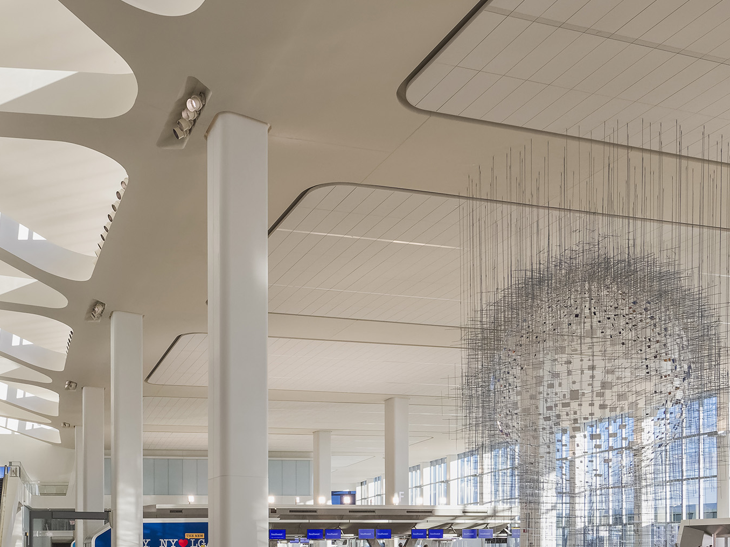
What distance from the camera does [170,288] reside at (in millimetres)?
20408

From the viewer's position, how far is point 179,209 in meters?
15.8

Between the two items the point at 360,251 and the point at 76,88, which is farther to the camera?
the point at 360,251

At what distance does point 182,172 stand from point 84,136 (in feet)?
5.84

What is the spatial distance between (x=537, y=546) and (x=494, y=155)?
6696 millimetres

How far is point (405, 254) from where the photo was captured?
1994 cm

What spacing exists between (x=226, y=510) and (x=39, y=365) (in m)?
18.8

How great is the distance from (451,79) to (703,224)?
252 inches

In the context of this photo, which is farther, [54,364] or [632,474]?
[54,364]

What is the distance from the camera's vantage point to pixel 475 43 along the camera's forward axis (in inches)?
433

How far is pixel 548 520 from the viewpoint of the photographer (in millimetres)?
16016

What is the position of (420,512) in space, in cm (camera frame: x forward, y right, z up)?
(4363, 240, -1056)

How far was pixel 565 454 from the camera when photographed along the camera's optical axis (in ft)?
46.9

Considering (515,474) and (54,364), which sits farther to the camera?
(54,364)

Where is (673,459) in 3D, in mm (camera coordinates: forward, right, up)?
(13887, 4097, -2537)

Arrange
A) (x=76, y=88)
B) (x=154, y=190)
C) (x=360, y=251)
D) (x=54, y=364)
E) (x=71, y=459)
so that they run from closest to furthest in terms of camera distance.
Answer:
(x=76, y=88) → (x=154, y=190) → (x=360, y=251) → (x=54, y=364) → (x=71, y=459)

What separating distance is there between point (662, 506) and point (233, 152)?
7.55 m

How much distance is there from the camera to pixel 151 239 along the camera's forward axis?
673 inches

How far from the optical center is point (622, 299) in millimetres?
13475

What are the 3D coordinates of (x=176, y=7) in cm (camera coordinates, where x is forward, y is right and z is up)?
(992, -187, 261)

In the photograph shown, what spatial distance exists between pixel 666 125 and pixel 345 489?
63774 mm

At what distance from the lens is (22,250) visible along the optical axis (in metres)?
18.1

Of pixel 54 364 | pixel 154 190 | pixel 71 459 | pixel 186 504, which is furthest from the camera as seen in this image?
pixel 71 459
